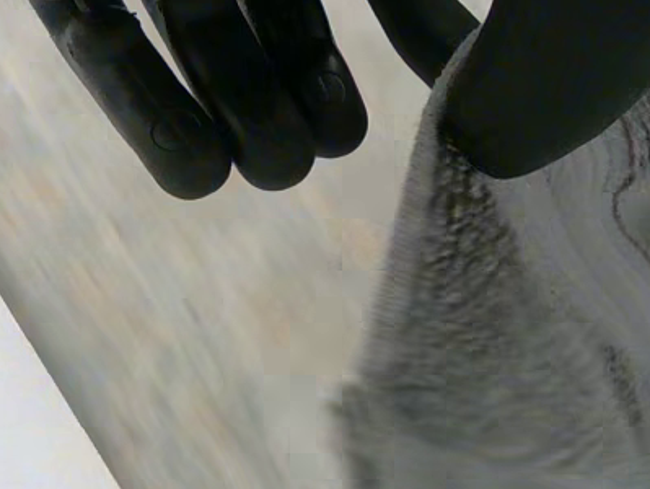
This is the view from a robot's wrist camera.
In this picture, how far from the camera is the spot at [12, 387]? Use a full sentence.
The camera is separated from the spot at [12, 387] by 52.7 centimeters.
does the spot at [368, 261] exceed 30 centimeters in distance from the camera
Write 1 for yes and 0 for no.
1
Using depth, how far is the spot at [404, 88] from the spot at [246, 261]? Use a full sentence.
Measured in 3D, the distance from the spot at [404, 88] to the spot at [246, 261] is 19.8 centimeters.
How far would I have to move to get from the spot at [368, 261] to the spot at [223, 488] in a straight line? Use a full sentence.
The real-world distance between the spot at [368, 261] and the spot at [223, 488] is approximately 21.0 centimeters.
